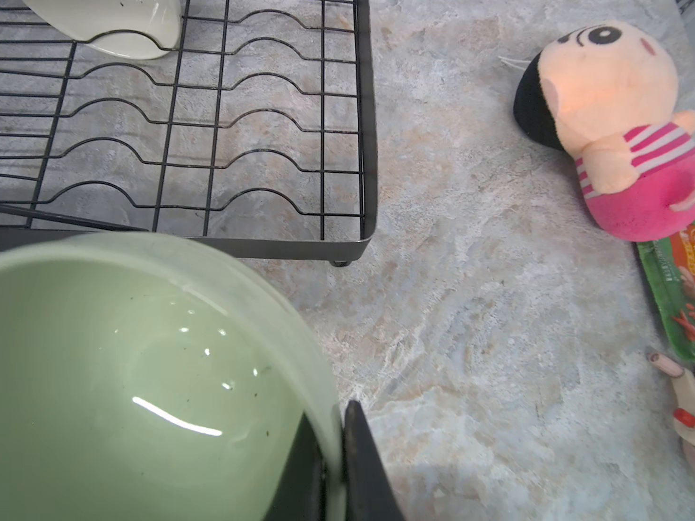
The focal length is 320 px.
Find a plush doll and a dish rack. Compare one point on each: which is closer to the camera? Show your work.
Plush doll: pixel (597, 89), depth ~ 25.2 cm
Dish rack: pixel (216, 144), depth ~ 28.5 cm
Comparison: 25.2 < 28.5
Closer to the camera: plush doll
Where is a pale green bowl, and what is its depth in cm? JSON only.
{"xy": [116, 374], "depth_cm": 11.5}
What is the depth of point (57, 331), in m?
0.099
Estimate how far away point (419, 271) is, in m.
0.280
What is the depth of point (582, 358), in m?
0.273
